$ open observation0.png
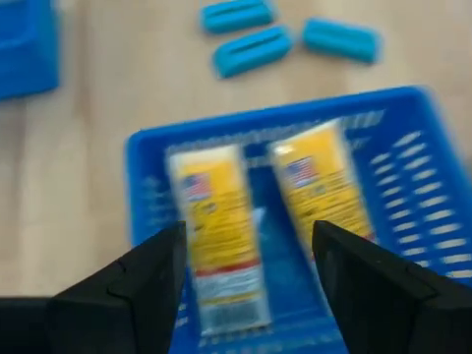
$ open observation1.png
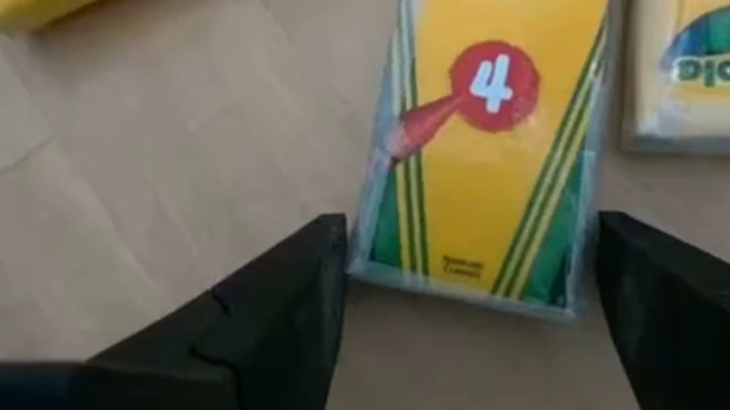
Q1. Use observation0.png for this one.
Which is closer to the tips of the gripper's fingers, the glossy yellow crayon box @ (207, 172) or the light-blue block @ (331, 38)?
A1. the glossy yellow crayon box

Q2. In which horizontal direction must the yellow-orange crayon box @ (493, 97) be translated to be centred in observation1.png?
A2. left

